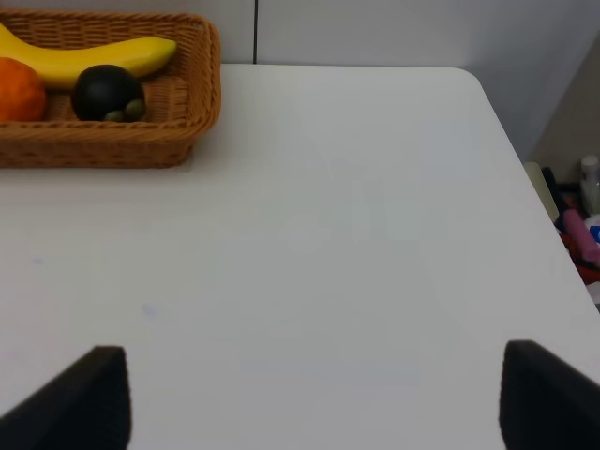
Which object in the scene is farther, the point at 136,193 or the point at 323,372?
the point at 136,193

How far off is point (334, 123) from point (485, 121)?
170mm

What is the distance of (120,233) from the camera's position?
47.5cm

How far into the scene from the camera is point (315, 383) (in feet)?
1.301

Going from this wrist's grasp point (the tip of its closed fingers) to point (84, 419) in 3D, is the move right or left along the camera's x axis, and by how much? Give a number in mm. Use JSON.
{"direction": "left", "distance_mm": 41}

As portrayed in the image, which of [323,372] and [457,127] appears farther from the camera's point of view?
[457,127]

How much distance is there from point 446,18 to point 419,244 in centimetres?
29.7

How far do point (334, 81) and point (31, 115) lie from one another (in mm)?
326

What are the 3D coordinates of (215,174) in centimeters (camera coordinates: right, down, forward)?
(-8.0, -5.1, 53.4)

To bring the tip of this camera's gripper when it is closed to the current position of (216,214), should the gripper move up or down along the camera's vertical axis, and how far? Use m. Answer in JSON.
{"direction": "up", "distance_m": 0.044}

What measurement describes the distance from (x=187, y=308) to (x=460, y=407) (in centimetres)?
21.0

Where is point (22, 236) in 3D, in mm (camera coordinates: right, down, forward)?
(-225, 6, 465)

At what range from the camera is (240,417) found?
37.6cm

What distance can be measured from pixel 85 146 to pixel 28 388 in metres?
0.202

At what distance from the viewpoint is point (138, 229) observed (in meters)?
0.480

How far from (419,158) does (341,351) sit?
245 mm

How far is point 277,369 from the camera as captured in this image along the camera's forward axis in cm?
40.1

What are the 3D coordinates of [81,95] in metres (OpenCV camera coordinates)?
(-0.193, -0.118, 0.503)

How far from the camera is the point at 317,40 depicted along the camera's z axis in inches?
25.67

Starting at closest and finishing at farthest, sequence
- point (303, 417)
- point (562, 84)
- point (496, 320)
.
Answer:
1. point (303, 417)
2. point (496, 320)
3. point (562, 84)

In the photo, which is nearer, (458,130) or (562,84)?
(458,130)

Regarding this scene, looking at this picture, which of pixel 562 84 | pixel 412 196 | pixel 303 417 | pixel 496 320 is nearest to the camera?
pixel 303 417

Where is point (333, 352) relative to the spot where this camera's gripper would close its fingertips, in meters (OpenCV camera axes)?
(0.020, 0.059, 0.295)

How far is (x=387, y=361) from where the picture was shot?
41.3cm

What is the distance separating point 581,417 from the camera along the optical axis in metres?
0.088

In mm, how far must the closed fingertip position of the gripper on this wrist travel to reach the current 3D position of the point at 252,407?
279

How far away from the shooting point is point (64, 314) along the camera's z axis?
41.9 centimetres
